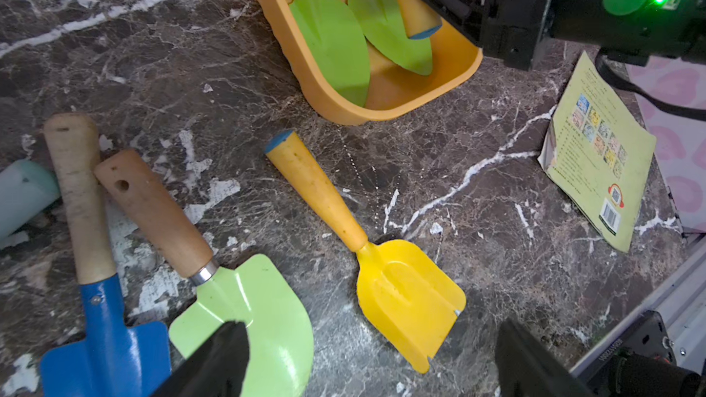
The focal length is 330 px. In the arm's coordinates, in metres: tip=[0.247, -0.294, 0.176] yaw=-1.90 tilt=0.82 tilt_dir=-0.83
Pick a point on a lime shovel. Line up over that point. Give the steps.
Lime shovel: at (328, 23)
Where the gripper would land: (270, 278)
Error right in the image ≈ 0.035 m
Error up in the image ≈ 0.194 m
Image right, in the arm's axes = (cos(yaw), sin(yaw)) = (cos(-1.90), sin(-1.90)) = (-0.323, -0.946)
Image up, in the arm's axes = (-sin(yaw), cos(yaw)) = (0.946, -0.323)
Move = error right × image right + error up × image up = 0.035 × (-0.323, -0.946) + 0.194 × (0.946, -0.323) = (0.172, -0.096) m
Goal = tip + move = (0.247, -0.294) + (0.172, -0.096) = (0.419, -0.390) m
Length of the move = √(0.172² + (-0.096)²) = 0.197 m
Already lined up (within 0.02 m)? 0.197 ≥ 0.02, so no
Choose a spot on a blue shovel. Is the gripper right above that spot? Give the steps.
Blue shovel: at (100, 374)
Where the gripper would land: (270, 278)
Error right in the image ≈ -0.090 m
Error up in the image ≈ -0.046 m
Image right, in the arm's axes = (cos(yaw), sin(yaw)) = (cos(-1.90), sin(-1.90)) = (-0.323, -0.946)
Image up, in the arm's axes = (-sin(yaw), cos(yaw)) = (0.946, -0.323)
Move = error right × image right + error up × image up = -0.090 × (-0.323, -0.946) + (-0.046) × (0.946, -0.323) = (-0.014, 0.100) m
Goal = tip + move = (0.247, -0.294) + (-0.014, 0.100) = (0.233, -0.194) m
Length of the move = √((-0.014)² + 0.100²) = 0.101 m
Lined up (within 0.02 m)? 0.101 ≥ 0.02, so no
